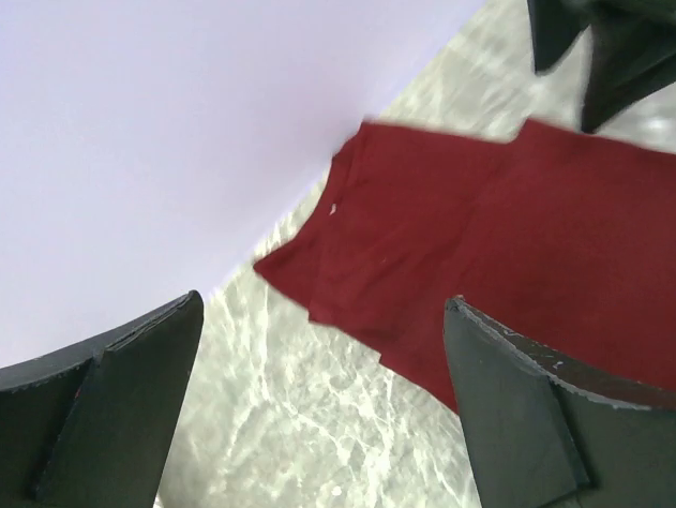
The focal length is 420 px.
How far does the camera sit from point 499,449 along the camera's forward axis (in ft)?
0.32

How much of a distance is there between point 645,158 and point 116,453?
0.41 meters

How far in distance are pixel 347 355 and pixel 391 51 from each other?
1.165ft

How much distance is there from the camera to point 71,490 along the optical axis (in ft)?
0.26

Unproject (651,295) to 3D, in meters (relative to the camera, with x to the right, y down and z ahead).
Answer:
(0.223, 0.029, 0.295)

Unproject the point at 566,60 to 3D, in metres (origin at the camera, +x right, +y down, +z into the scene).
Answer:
(0.237, -0.201, 0.433)

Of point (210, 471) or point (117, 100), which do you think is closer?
point (117, 100)

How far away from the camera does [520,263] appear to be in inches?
13.67

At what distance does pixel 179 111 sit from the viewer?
1.275 ft

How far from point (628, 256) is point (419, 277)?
163 mm

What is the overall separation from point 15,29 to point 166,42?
10.3cm

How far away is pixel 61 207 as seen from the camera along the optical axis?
369mm

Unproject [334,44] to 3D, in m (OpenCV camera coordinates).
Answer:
(-0.004, -0.225, 0.449)

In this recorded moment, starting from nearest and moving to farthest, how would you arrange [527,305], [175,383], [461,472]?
[175,383] → [461,472] → [527,305]

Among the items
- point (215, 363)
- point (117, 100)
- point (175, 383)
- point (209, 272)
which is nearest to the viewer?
point (175, 383)

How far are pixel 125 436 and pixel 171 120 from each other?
1.153 ft

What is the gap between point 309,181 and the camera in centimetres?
52.0

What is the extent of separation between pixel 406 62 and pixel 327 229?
23.7 cm

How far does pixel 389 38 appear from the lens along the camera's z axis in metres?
0.48

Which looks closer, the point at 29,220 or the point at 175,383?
the point at 175,383

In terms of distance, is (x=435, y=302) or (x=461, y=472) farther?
(x=435, y=302)

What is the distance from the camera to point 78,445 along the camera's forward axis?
0.08 m

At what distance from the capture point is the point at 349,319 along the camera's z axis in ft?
1.30
